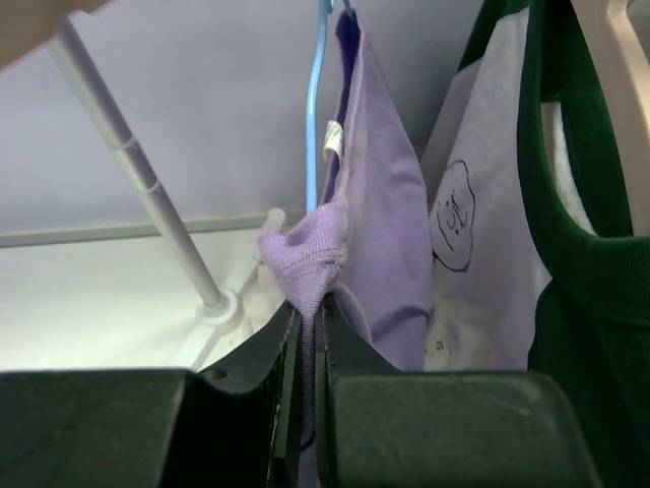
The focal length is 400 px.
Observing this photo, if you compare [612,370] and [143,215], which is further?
[143,215]

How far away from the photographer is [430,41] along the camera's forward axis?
1.501 ft

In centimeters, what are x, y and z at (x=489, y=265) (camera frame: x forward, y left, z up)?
(29.1, -11.8, -1.4)

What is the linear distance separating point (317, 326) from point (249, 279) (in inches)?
18.35

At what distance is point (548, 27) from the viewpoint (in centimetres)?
21.4

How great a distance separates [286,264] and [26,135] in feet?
1.838

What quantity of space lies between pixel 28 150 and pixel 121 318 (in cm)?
25.6

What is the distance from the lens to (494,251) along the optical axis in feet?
0.907

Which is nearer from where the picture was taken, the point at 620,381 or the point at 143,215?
the point at 620,381

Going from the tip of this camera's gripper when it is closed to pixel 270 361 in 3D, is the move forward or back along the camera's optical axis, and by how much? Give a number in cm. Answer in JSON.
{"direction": "back", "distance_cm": 6.7}

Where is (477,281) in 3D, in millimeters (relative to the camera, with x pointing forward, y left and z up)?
(316, -119, -27)

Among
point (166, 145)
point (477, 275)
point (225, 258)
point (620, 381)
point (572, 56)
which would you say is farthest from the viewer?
point (225, 258)

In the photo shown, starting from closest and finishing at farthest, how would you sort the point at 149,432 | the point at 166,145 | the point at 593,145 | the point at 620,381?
1. the point at 149,432
2. the point at 620,381
3. the point at 593,145
4. the point at 166,145

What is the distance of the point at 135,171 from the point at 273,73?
0.233m

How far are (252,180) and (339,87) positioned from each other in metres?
0.195

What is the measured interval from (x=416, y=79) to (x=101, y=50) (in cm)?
36.5

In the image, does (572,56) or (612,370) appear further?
(572,56)

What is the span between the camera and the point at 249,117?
1.714 feet

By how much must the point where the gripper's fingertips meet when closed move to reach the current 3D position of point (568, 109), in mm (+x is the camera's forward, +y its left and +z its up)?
(45, -123, 87)

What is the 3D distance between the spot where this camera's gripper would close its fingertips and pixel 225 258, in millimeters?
478

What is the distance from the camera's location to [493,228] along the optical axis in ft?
0.903

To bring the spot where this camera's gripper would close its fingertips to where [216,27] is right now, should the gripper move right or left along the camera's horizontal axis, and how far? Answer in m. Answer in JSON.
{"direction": "left", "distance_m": 0.115}

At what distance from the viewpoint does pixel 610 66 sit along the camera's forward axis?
144 millimetres

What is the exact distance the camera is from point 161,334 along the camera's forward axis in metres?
0.534

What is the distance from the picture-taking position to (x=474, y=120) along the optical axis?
0.315 metres

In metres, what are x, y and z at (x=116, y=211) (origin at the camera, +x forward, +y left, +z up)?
(0.634, 0.335, 0.056)

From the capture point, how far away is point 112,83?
0.469 m
